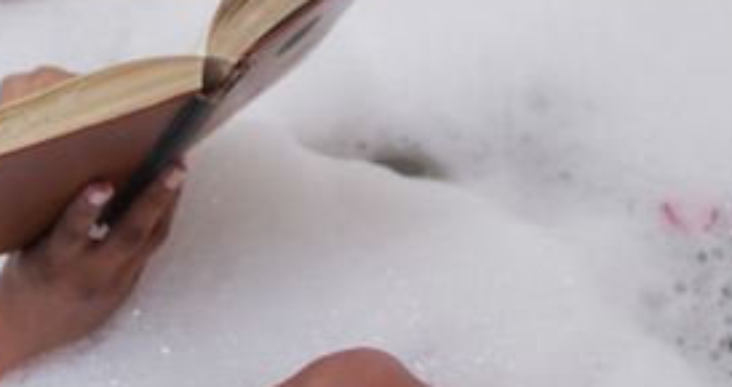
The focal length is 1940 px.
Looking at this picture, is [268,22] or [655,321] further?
[655,321]

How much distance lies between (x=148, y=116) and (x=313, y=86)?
572mm

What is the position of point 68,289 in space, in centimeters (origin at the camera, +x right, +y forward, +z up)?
(-18, 116, -6)

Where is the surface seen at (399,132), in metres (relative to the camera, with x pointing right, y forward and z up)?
(0.03, 1.52, 0.05)

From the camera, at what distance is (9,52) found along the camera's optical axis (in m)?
1.41

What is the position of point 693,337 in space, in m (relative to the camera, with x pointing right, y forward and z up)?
(0.23, 1.36, -0.10)

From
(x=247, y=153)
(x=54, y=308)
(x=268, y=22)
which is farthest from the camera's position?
(x=247, y=153)

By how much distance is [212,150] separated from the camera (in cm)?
139

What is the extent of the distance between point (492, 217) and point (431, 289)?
0.10 meters

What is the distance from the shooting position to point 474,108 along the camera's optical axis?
5.04 feet

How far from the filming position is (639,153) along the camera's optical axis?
4.87 ft

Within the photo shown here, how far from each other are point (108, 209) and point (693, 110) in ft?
1.84

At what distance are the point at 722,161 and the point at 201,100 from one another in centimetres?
60

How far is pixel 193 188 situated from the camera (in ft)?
4.47

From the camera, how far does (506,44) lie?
1.56 metres

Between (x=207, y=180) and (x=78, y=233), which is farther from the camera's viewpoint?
(x=207, y=180)

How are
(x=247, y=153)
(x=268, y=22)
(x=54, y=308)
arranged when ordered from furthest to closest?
(x=247, y=153)
(x=54, y=308)
(x=268, y=22)

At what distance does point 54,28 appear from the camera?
4.75 feet

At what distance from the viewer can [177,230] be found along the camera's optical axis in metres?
1.34

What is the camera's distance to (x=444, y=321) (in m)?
1.31

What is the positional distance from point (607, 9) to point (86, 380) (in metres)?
0.57

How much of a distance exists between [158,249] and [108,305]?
10 cm
